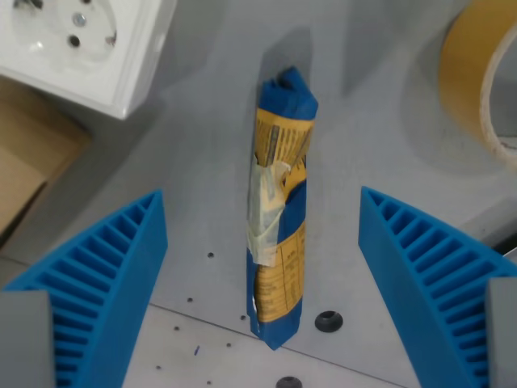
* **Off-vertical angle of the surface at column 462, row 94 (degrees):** 0
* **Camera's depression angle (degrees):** 64
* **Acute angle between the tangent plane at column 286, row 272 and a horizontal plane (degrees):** 45
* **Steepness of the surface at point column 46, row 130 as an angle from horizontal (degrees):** 89
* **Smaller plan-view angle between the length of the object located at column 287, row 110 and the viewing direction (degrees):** 2
